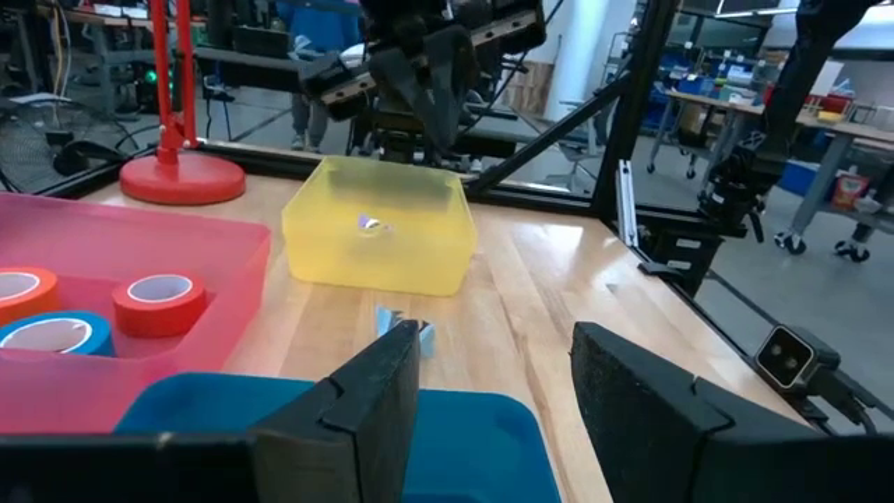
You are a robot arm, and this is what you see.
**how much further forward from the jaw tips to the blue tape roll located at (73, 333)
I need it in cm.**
16.4 cm

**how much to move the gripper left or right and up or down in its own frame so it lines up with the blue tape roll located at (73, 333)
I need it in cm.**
left: 26.1 cm, down: 9.4 cm

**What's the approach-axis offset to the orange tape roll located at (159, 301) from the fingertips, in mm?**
203 mm

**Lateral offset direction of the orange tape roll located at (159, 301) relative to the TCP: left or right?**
left

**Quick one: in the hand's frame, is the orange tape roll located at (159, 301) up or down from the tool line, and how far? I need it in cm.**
down: 8.9 cm

